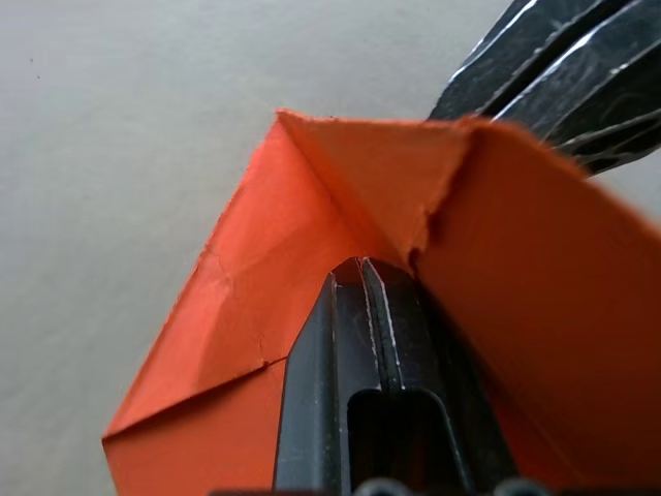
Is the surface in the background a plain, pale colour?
Yes, it is a plain pale grey.
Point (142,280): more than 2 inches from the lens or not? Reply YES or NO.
YES
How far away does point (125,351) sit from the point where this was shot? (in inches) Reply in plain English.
The depth is 3.3 inches.
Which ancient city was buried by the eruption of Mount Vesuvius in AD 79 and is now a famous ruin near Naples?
The Roman city of Pompeii was buried by that eruption.
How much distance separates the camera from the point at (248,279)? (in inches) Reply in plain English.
3.8 inches or so.
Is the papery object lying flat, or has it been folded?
folded, with creases
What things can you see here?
folded orange paper, black gripper fingers, shiny black object, grey surface
